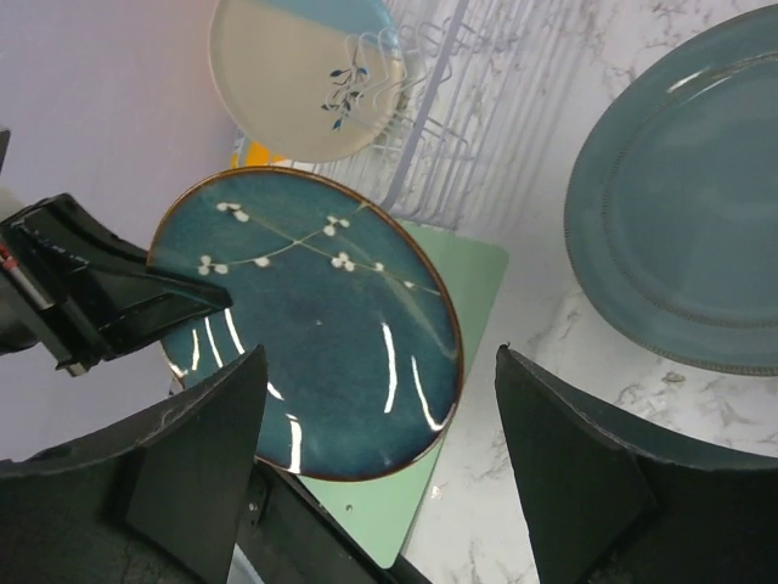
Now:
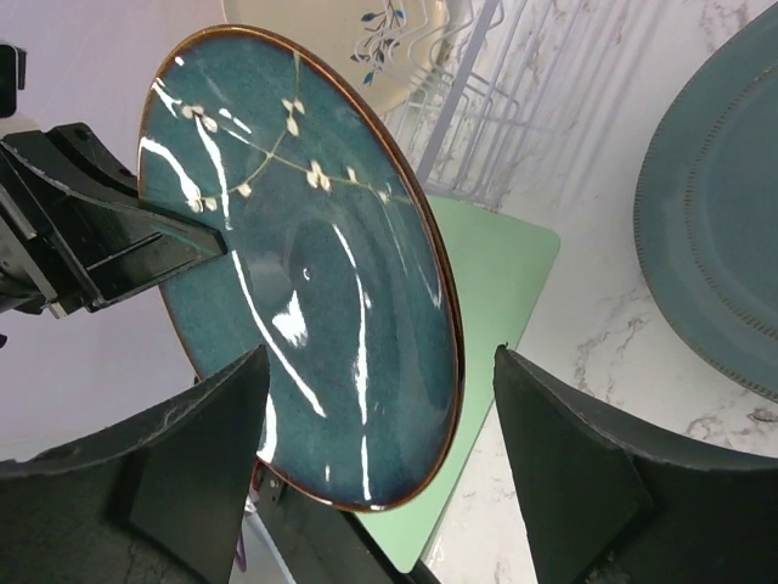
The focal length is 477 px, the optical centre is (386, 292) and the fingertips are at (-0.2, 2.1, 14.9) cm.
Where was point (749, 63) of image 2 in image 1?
[638, 110]
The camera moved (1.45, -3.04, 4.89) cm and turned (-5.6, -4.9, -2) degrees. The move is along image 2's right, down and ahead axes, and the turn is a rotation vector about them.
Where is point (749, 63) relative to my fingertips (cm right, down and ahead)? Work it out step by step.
Same point in image 1: (638, 110)
Lens distortion: small
Without the rotation = (638, 110) rotated by (5.6, 4.9, 2) degrees = (714, 53)
Parallax in x = 714 − 749 = -35 px
Pixels from centre = 714 − 386 = 328 px
Depth = (focal length × move right − pixels from centre × move ahead) ÷ parallax = (477 × 1.45 − 328 × 4.89) ÷ (-35) = (691.65 − 1603.92) ÷ (-35) = -912.27 ÷ (-35) = 26.1 cm
Right of the camera ≈ 20.1 cm
Down from the camera ≈ -12.7 cm
From the fingertips = (right, down, depth) − fingertips = (20.1, -12.7, 26.1) − (-0.2, 2.1, 14.9) = (20.3, -14.8, 11.2) cm
Between the fingers? no
